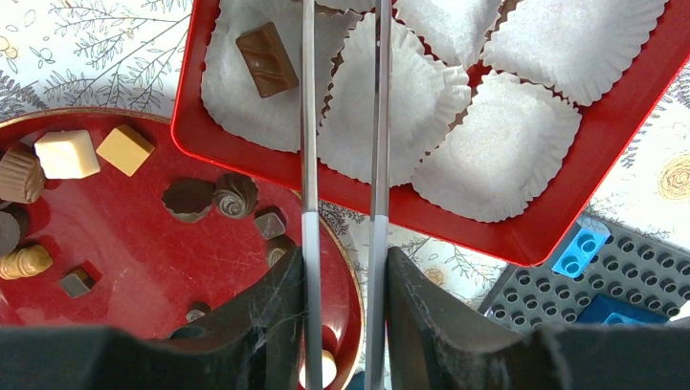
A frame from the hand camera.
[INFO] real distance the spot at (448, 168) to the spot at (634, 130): 4.0 inches
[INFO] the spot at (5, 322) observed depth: 12.5 inches
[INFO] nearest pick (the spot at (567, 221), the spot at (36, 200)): the spot at (567, 221)
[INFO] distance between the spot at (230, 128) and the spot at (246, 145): 0.7 inches
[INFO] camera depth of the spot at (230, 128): 9.3 inches
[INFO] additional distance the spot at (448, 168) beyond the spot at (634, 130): 3.0 inches
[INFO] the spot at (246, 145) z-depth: 8.9 inches
